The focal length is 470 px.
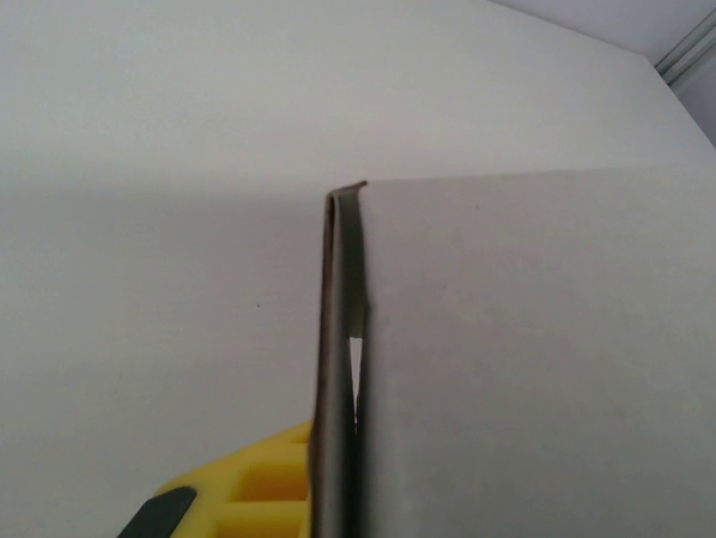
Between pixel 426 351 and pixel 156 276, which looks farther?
pixel 156 276

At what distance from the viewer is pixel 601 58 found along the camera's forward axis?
0.585 m

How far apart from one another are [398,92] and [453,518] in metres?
0.350

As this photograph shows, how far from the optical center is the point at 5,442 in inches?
6.28

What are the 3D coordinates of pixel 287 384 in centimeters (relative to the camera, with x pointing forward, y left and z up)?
(21.1, 3.1, -5.1)

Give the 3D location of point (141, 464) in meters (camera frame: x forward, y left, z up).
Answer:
(0.173, 0.080, -0.072)

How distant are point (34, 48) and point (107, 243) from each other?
4.88 inches

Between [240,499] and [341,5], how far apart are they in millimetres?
410

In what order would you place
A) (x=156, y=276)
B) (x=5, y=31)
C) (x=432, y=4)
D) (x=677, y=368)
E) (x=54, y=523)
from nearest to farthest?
1. (x=677, y=368)
2. (x=54, y=523)
3. (x=156, y=276)
4. (x=5, y=31)
5. (x=432, y=4)

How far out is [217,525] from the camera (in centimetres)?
5.6

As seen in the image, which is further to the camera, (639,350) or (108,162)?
(108,162)

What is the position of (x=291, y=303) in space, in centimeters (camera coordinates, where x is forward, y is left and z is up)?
(23.2, 3.3, -1.7)

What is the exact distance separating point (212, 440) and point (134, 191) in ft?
0.407

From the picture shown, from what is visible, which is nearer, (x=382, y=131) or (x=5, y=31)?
(x=5, y=31)

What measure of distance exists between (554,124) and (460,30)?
0.428ft

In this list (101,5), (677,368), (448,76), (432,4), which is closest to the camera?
(677,368)

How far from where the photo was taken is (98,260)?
0.203 m

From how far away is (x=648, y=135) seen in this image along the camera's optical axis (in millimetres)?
519

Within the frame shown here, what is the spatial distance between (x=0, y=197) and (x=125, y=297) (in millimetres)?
69

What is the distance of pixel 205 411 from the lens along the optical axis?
0.625 ft

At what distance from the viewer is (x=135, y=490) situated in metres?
0.167

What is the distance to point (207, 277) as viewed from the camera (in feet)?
0.723

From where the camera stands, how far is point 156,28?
0.286 meters
